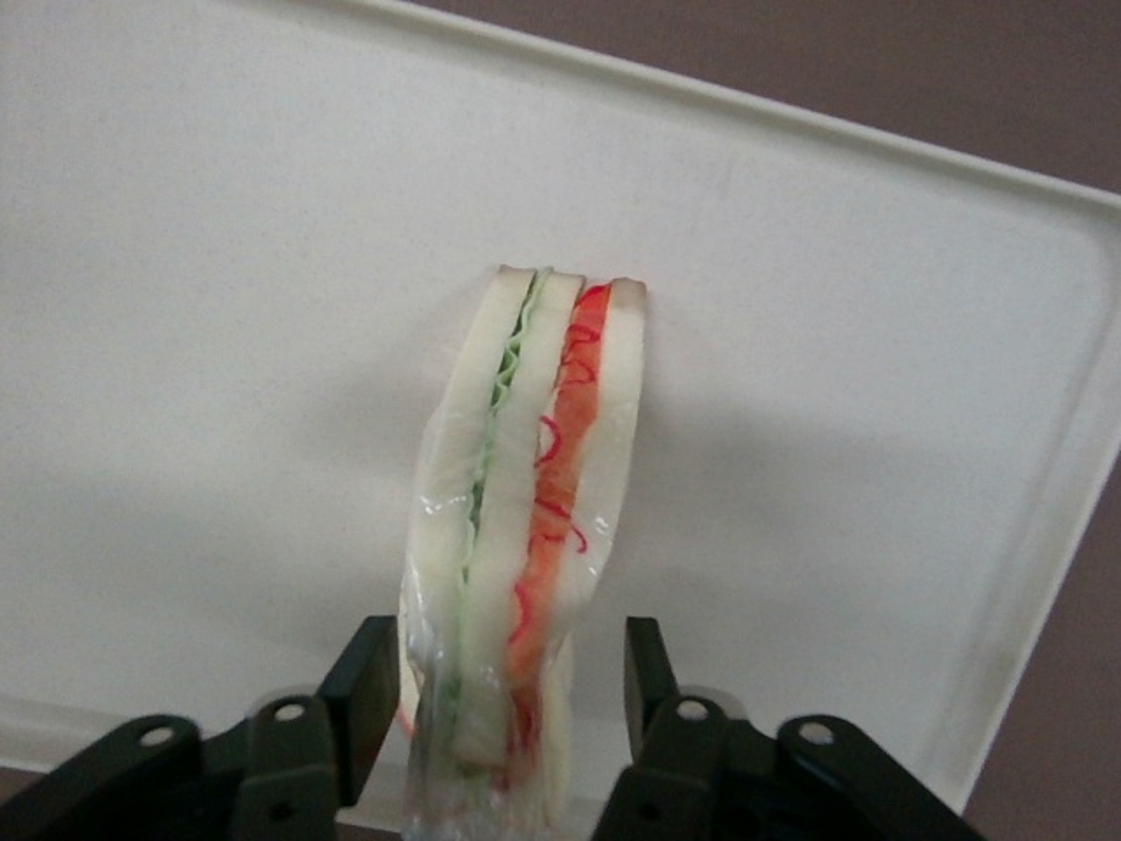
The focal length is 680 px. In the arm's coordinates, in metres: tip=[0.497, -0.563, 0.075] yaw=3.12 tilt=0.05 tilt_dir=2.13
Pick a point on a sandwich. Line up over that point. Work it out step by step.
Sandwich: at (526, 561)
Spot straight below the gripper: (515, 647)
Gap right in the picture: about 0.003 m
Gap up in the picture: about 0.025 m
Picture right, in the arm's axes = (cos(yaw), sin(yaw)) = (cos(3.12), sin(3.12)) = (-1.000, 0.022)
Picture up, in the arm's axes = (-sin(yaw), cos(yaw)) = (-0.022, -1.000)
Move = gap right * picture right + gap up * picture up = 0.003 * (-1.000, 0.022) + 0.025 * (-0.022, -1.000) = (-0.004, -0.025) m
Goal = tip + move = (0.497, -0.563) + (-0.004, -0.025) = (0.493, -0.588) m
Length of the move = sqrt((-0.004)^2 + (-0.025)^2) = 0.025 m
Lined up before moving (within 0.02 m)? 0.025 >= 0.02, so no
